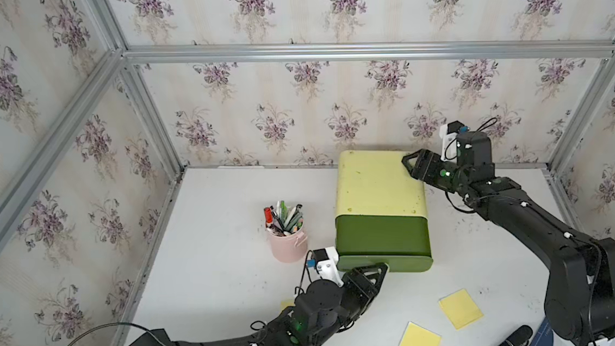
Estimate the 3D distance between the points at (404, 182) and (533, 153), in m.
0.592
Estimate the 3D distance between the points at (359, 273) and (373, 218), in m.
0.167
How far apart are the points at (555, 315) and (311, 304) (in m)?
0.350
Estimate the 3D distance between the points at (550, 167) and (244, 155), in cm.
96.6
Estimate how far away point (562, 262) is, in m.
0.515
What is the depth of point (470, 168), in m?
0.741
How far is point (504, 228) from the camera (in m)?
0.676
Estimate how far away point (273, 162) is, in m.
1.250
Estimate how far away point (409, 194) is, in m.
0.871
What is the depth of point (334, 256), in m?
0.774
